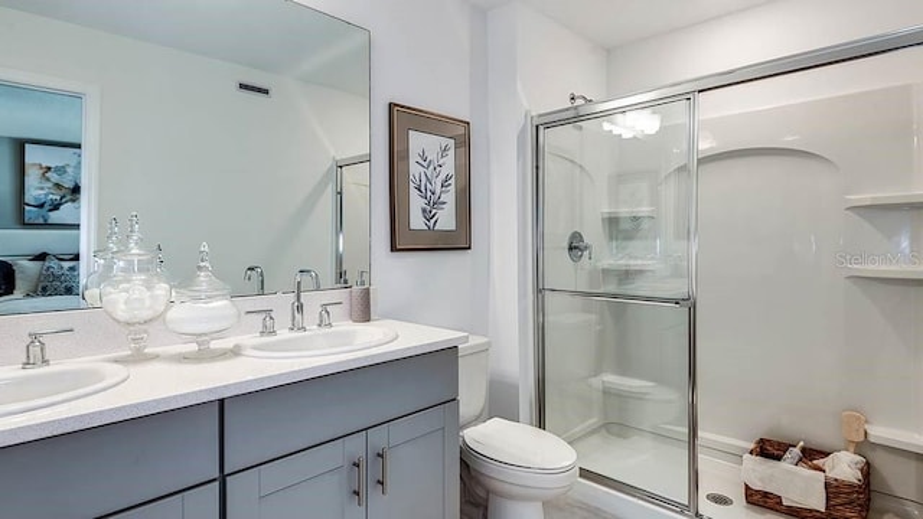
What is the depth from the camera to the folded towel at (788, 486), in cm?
209.2
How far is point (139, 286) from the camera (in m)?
1.287
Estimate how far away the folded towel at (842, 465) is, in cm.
211.3
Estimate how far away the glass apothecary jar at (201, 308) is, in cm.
133.4
